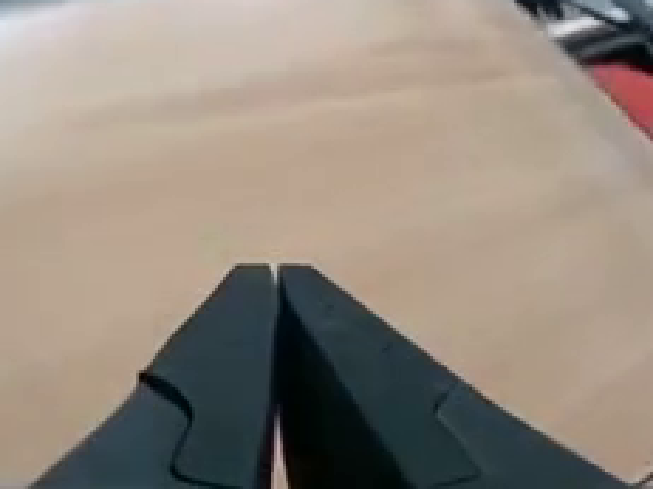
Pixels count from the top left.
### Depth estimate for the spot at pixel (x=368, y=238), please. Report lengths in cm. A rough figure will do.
26

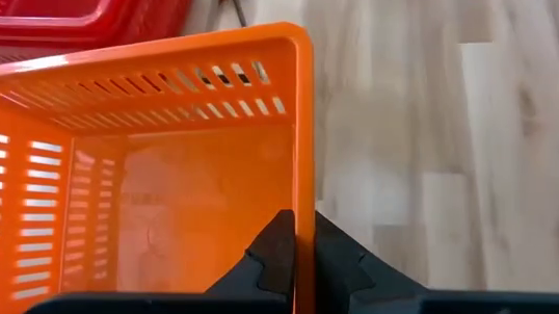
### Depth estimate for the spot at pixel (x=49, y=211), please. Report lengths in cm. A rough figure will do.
19

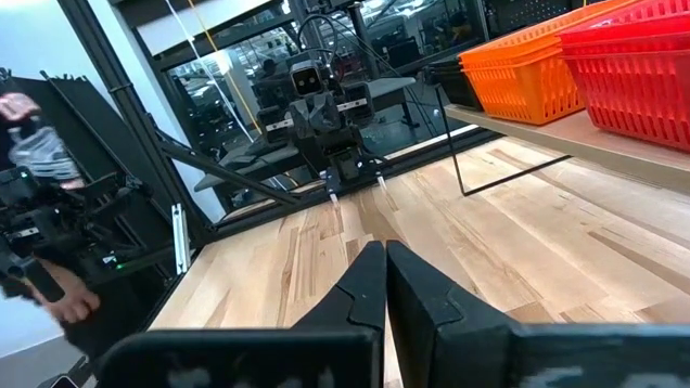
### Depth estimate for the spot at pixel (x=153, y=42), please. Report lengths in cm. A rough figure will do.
318

